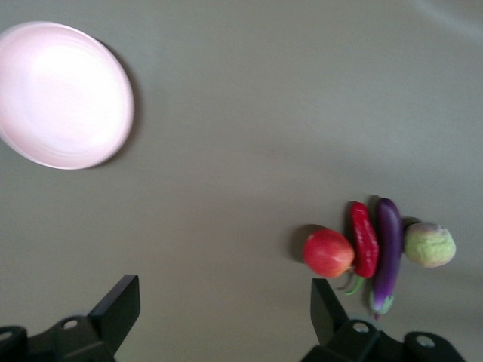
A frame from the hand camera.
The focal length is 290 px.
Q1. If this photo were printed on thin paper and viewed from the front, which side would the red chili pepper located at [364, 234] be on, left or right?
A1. right

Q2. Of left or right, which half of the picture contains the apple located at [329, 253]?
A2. right

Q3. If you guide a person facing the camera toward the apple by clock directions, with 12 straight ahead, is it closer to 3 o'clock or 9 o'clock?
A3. 9 o'clock

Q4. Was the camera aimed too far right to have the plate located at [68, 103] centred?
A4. yes

